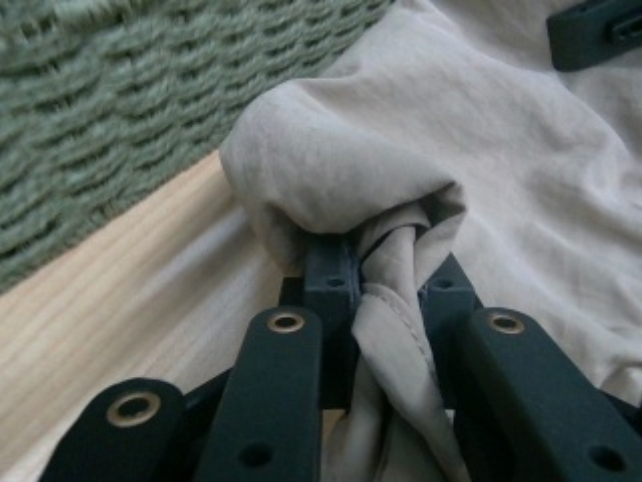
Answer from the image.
distance between the beige cloth located at <396, 272> and the point at <442, 448> ... 3.3 centimetres
camera-to-basket wall located at <25, 151> distance ... 11.8 centimetres
the point at <143, 95> to the basket wall located at <25, 151> straight line ... 3.9 centimetres
nearer of the point at <297, 95> and the beige cloth located at <396, 272> ... the beige cloth located at <396, 272>
distance camera to the point at <394, 402> ... 7.8 centimetres
